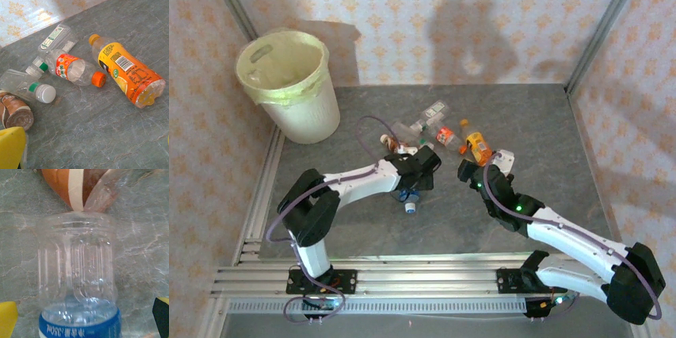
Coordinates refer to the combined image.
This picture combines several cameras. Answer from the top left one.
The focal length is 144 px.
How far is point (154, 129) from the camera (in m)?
0.23
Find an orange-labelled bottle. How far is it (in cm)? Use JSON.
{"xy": [130, 71], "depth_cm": 23.2}
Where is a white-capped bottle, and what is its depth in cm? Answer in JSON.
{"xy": [27, 88], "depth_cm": 32.3}
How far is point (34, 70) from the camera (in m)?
0.37
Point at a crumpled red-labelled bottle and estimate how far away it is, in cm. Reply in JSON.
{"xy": [76, 67], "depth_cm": 30.3}
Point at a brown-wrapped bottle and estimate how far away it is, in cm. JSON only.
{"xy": [14, 112], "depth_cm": 27.7}
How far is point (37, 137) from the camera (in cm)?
30.1
